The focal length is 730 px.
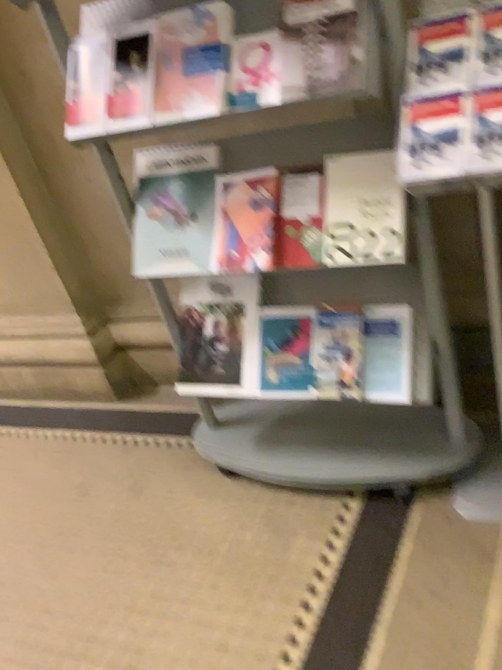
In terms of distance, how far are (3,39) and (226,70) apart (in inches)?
38.1

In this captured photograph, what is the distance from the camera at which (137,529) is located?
6.11 ft

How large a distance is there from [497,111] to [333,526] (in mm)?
989

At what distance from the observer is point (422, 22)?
1246 millimetres

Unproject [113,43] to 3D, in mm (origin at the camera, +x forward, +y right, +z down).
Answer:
(1453, -272, -579)

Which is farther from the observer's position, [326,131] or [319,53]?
[326,131]

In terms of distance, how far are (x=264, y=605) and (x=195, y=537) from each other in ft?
1.00

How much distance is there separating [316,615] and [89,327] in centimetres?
126

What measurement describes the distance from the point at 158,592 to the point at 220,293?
27.8 inches

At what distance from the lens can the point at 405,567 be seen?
151cm

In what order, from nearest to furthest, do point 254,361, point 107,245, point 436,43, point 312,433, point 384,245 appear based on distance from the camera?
point 436,43, point 384,245, point 254,361, point 312,433, point 107,245

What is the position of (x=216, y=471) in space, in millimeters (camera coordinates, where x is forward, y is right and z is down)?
(1955, -93, 369)

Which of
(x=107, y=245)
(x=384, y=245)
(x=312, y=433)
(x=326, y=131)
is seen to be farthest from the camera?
(x=107, y=245)

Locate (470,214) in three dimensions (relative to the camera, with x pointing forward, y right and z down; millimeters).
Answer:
(1390, 422, -232)

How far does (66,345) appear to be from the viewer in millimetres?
2404

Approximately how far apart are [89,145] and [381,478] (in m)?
1.17

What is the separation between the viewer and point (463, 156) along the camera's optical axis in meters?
1.14

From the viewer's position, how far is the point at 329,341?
1612 mm

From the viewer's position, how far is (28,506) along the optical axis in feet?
6.86

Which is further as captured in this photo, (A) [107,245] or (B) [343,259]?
(A) [107,245]

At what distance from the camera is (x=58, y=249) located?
228cm

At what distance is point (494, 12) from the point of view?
3.95 ft
